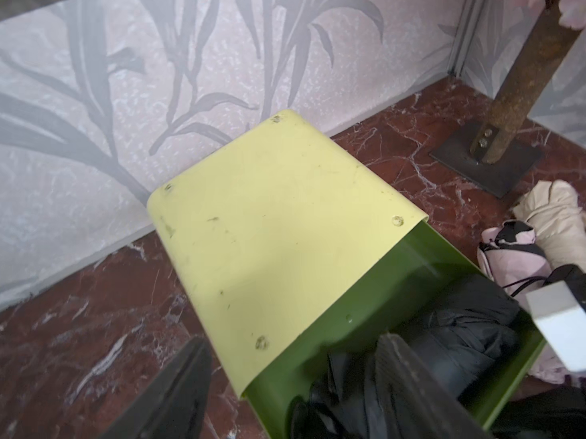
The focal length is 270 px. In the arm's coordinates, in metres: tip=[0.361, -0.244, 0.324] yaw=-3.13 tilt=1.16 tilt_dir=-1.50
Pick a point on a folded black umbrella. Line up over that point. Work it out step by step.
Folded black umbrella: at (463, 323)
Going straight down, the gripper lands at: (317, 395)
Offset right in the image ≈ 0.108 m
Offset up in the image ≈ 0.035 m
Image right, in the arm's axes = (cos(yaw), sin(yaw)) = (cos(-3.13), sin(-3.13)) = (-1.000, -0.012)
Image up, in the arm's axes = (-sin(yaw), cos(yaw)) = (0.012, -1.000)
Move = offset right × image right + offset up × image up = 0.108 × (-1.000, -0.012) + 0.035 × (0.012, -1.000) = (-0.108, -0.036) m
New position = tip + move = (0.361, -0.244) + (-0.108, -0.036) = (0.253, -0.280) m
Distance to move = √((-0.108)² + (-0.036)²) = 0.114 m
Lined up to begin with (within 0.02 m)? 0.114 ≥ 0.02, so no
